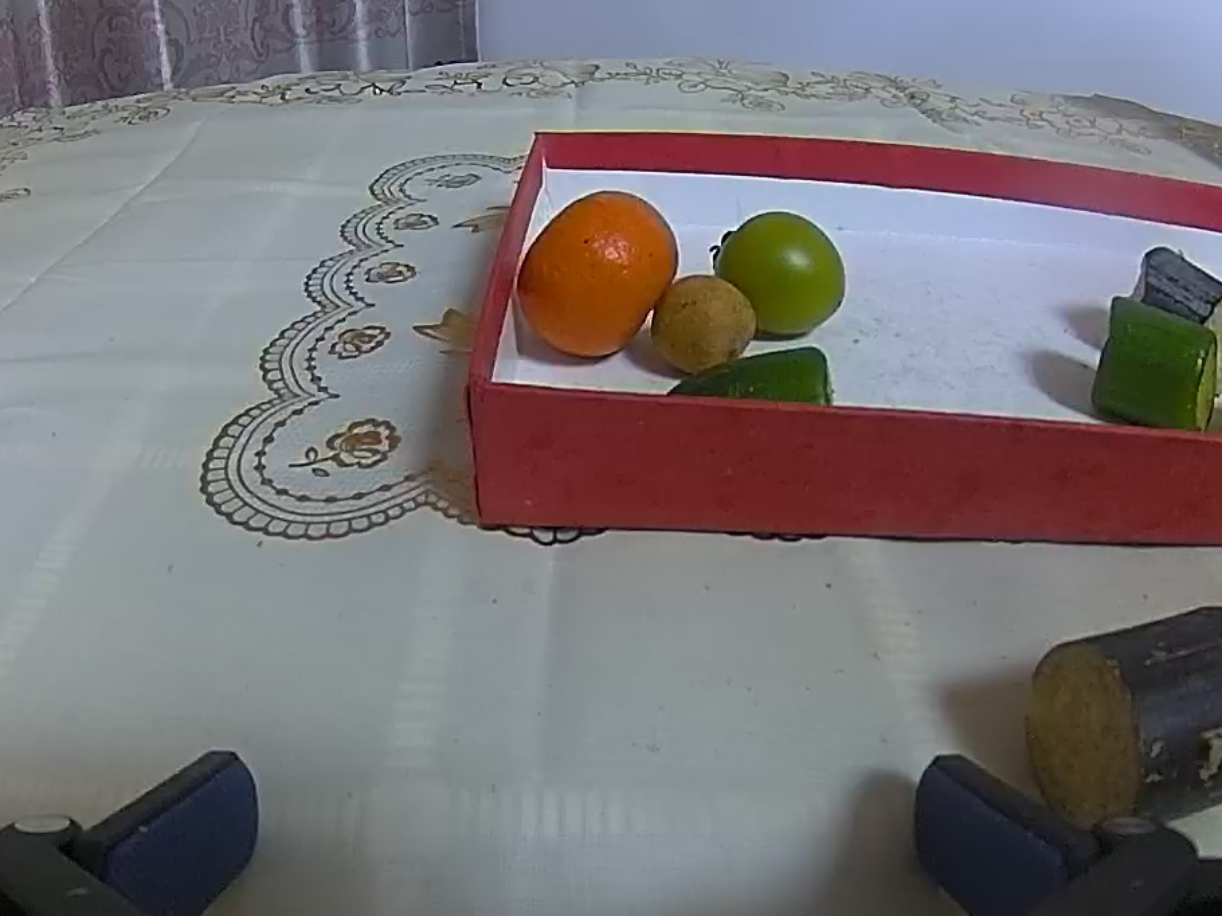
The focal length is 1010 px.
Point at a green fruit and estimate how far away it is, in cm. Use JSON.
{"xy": [776, 257], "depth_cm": 26.3}
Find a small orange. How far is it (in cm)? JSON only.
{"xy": [598, 269], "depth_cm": 24.5}
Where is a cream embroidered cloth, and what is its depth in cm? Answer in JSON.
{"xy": [61, 469], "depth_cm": 23.2}
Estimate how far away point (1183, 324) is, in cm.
23.4
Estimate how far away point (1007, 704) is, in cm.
17.2
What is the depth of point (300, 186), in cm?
40.9
